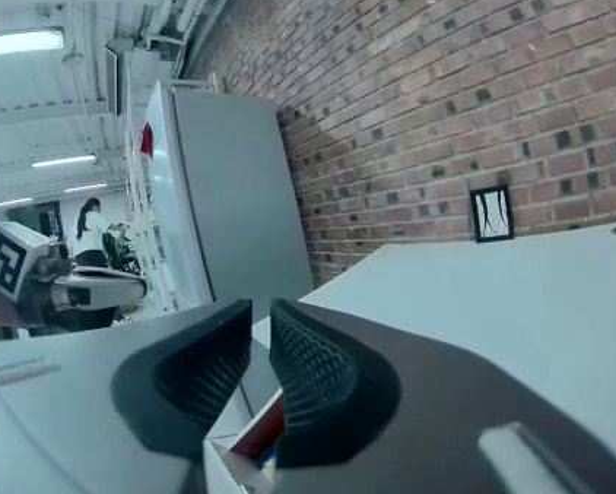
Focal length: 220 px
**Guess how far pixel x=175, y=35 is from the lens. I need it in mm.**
It's about 1074 millimetres away.

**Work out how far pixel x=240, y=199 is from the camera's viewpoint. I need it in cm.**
Roughly 81.0 centimetres.

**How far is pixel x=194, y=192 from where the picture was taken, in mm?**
That's 675 millimetres.

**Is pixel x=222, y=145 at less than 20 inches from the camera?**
No

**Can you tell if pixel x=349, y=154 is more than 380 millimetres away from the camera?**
Yes

